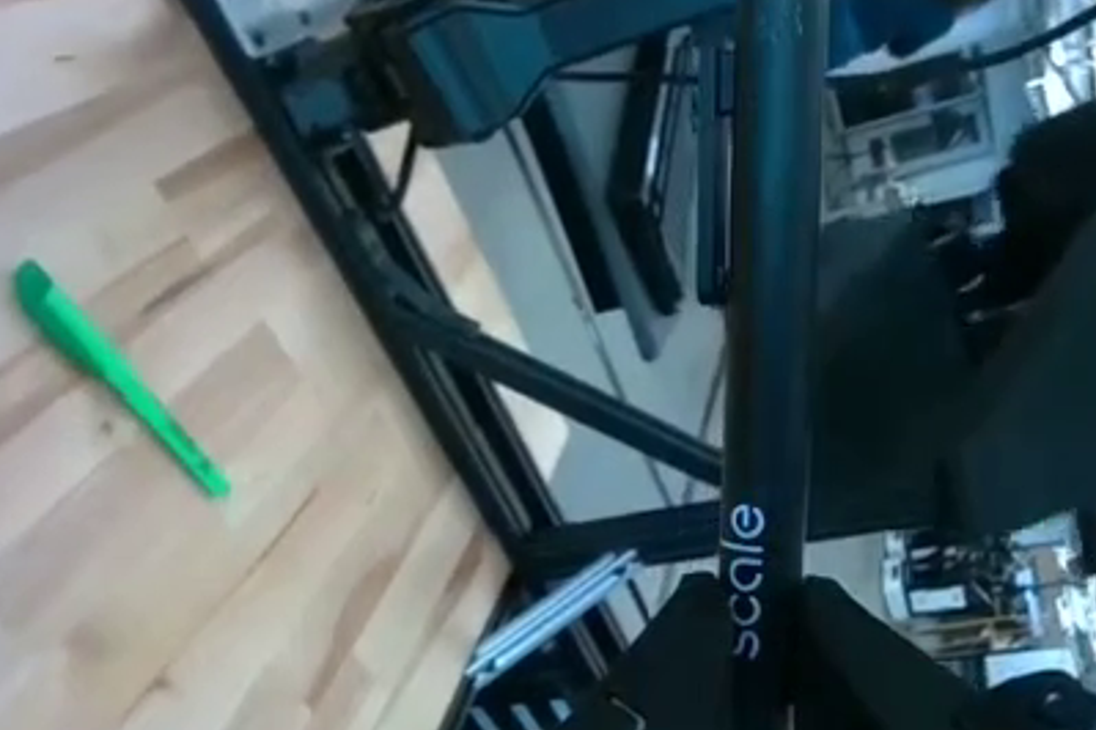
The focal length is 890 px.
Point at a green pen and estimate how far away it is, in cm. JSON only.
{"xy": [81, 341], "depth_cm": 38.8}
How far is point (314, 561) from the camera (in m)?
0.51
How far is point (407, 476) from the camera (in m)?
0.61
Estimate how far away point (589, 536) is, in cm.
69.5
